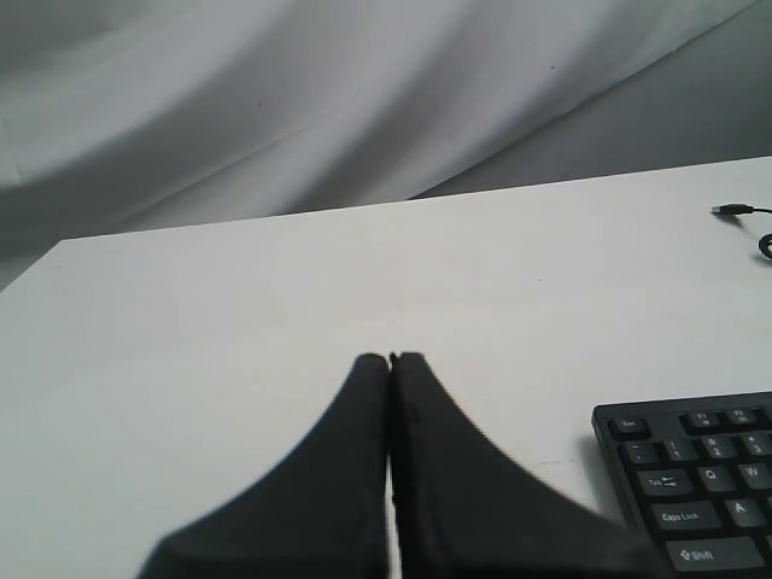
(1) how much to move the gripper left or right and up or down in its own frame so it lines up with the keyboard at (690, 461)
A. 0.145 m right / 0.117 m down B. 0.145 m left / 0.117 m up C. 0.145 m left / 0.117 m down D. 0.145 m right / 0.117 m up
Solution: A. 0.145 m right / 0.117 m down
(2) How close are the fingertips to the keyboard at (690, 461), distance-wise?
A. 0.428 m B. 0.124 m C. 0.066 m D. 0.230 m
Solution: D. 0.230 m
